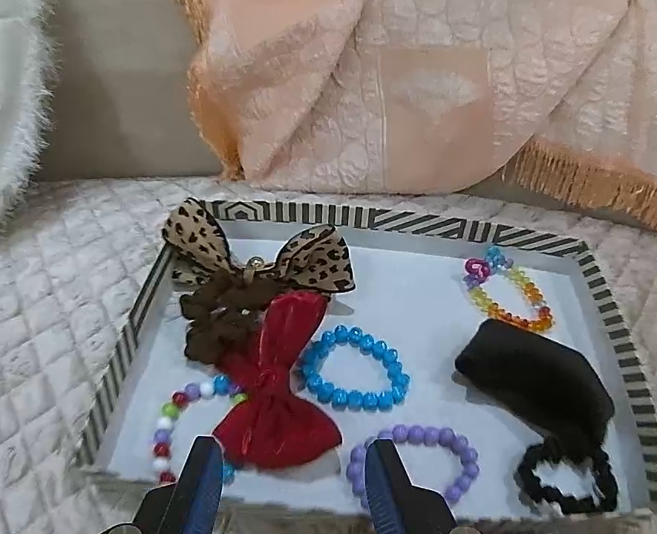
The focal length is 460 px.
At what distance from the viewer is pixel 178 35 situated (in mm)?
406

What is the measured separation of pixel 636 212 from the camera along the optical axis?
422mm

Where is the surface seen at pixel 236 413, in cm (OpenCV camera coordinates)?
(-4.8, 7.6, 22.9)

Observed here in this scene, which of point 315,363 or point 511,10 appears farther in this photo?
point 511,10

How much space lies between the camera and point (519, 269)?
1.151ft

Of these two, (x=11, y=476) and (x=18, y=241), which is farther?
(x=18, y=241)

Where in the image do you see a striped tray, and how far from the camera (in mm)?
(620, 336), 277 mm

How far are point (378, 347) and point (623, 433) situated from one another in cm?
17.8

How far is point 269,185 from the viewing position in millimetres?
443

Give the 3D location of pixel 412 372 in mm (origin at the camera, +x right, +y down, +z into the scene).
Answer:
(53, 65, 281)

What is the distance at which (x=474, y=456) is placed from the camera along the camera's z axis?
0.232 m

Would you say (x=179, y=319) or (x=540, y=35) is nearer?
(x=179, y=319)

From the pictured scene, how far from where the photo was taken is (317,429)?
22.3cm

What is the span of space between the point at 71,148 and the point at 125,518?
1.444 feet

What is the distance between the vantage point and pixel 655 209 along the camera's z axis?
413mm

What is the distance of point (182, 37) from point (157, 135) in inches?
4.61

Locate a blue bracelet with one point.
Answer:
(355, 371)

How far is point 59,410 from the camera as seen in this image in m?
0.252

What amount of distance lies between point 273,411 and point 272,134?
0.892 feet
